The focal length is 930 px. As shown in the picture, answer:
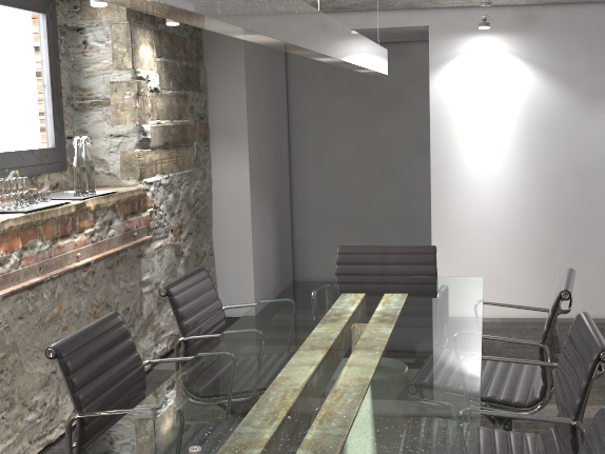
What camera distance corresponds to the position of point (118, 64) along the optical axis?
5.35 meters

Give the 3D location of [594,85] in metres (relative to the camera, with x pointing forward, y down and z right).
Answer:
(6.17, -0.95, 1.96)

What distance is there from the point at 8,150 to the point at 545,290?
364cm

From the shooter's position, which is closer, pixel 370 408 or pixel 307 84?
pixel 370 408

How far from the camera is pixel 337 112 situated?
7.91 meters

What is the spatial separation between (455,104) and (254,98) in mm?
1492

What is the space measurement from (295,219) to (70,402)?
387cm

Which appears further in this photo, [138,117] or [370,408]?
[138,117]

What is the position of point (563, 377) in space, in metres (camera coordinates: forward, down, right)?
(2.72, 0.45, 0.77)

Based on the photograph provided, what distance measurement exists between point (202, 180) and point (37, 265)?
2506 millimetres

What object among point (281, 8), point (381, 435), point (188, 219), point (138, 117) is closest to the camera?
point (281, 8)

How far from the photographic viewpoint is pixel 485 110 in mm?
6336

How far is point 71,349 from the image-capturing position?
9.01ft

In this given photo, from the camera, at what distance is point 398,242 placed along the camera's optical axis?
7.94 meters

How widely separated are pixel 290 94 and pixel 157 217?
2.64m

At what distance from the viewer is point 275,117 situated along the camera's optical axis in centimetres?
755

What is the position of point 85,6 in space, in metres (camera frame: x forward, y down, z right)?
(5.37, -1.23, -1.20)

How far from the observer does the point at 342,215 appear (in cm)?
802

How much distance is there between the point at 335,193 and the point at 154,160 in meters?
2.62

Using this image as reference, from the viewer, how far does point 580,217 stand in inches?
248

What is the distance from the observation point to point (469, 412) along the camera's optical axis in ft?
7.66

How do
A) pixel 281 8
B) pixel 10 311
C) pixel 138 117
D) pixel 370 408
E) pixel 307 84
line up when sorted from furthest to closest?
pixel 307 84 > pixel 138 117 > pixel 10 311 > pixel 370 408 > pixel 281 8

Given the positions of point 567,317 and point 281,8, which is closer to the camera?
point 281,8
